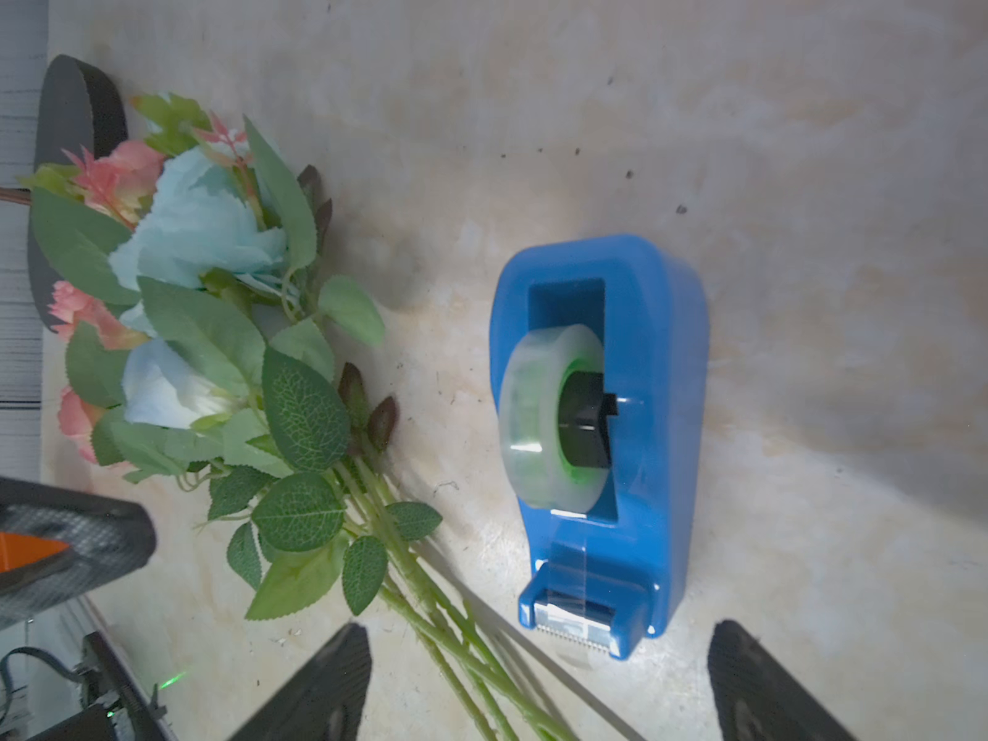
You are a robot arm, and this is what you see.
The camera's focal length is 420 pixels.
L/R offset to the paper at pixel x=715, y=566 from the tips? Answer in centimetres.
No paper in view, so I can't say.
Moving forward 4 centimeters along where it's aimed, does the hand stay short of the tape at pixel x=537, y=418? (Y/N)
N
